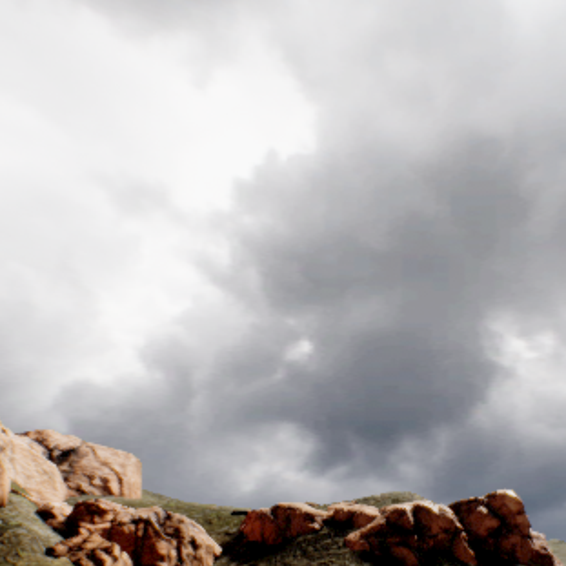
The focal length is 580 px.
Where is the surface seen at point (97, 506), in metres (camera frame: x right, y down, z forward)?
(-15.43, 19.67, 49.66)

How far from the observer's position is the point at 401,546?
4553 cm

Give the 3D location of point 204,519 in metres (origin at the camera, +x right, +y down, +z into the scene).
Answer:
(-8.45, 26.91, 62.74)

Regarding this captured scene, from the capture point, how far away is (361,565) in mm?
44616

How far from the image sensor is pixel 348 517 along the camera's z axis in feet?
170

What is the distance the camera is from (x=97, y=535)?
43267 mm

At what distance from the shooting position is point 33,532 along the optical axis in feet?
143

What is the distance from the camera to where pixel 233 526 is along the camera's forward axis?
58.6 metres

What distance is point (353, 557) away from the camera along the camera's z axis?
45.4 meters

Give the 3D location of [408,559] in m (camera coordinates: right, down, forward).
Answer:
(10.48, 23.51, 44.29)

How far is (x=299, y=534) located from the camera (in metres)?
52.2

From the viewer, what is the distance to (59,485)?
7229 centimetres
